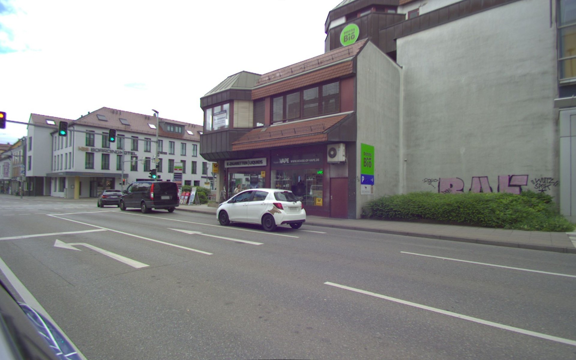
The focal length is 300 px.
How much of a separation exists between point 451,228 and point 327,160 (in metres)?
6.15

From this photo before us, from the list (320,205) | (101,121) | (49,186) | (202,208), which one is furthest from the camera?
(49,186)

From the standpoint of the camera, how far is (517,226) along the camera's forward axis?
10742mm

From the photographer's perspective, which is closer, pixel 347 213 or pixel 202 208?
pixel 347 213

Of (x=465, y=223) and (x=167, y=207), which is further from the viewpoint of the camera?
(x=167, y=207)

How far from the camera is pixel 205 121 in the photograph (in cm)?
2095

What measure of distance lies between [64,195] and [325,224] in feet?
153

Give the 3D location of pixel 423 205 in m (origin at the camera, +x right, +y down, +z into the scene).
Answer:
(6.05, 1.09, 12.95)

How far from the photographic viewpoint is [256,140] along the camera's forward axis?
1752cm

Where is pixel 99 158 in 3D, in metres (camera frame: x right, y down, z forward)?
(-27.69, -2.93, 44.92)

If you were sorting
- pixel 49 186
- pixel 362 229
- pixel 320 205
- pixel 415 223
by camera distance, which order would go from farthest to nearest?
1. pixel 49 186
2. pixel 320 205
3. pixel 415 223
4. pixel 362 229

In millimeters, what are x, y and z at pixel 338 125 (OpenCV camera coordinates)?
(2590, -2470, 14147)

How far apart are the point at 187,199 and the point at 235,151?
29.6 feet

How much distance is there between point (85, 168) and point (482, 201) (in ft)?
160

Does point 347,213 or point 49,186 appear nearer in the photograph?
point 347,213

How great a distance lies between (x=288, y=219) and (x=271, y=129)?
8741mm

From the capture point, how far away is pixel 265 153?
18322mm

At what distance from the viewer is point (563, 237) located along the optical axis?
30.3 ft

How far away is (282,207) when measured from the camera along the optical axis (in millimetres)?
10222

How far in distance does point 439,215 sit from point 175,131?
5172cm

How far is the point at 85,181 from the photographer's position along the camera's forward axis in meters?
46.5

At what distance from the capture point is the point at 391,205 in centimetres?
1364

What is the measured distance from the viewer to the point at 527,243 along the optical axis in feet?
27.5
